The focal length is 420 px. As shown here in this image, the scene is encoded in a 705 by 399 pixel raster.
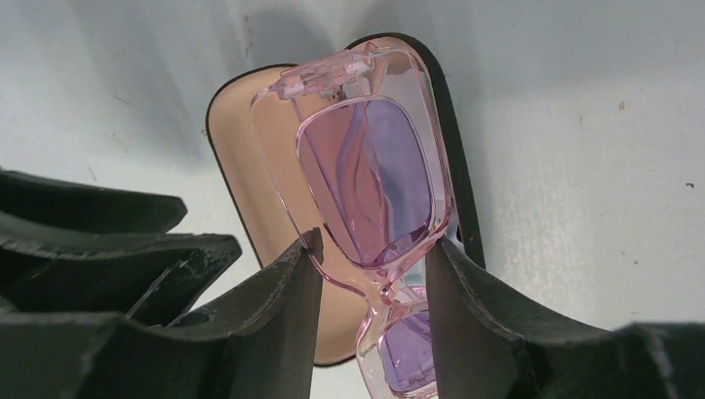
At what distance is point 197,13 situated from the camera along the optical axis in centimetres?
22.2

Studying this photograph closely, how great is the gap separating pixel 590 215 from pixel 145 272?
195 mm

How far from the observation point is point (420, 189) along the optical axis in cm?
13.8

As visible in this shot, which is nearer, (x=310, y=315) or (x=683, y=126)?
(x=310, y=315)

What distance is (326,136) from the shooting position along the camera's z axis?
0.133 m

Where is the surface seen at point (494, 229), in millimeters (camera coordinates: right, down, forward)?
(73, 15, 210)

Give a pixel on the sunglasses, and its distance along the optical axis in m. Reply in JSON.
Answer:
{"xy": [372, 183], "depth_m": 0.137}

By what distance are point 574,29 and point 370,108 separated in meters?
0.102

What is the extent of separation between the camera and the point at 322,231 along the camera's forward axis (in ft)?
0.459

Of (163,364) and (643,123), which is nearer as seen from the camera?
(163,364)

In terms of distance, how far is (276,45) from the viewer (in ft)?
0.700

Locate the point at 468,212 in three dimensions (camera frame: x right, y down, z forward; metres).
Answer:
(0.059, 0.006, 0.210)

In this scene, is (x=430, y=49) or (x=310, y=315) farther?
(x=430, y=49)

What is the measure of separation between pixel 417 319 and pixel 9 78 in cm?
30.8

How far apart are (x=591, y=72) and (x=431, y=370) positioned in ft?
0.457

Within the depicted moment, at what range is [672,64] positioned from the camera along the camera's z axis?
0.517 ft

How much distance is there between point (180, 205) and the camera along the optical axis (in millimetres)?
241

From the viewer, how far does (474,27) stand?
0.585 feet
